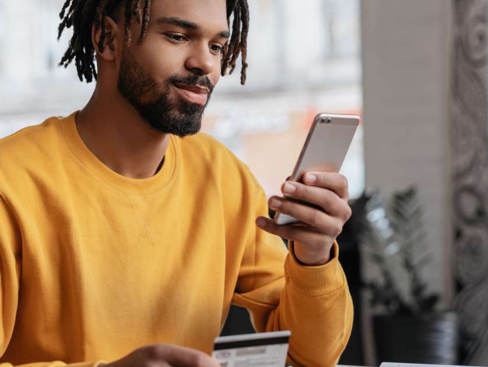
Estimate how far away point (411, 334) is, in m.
2.80
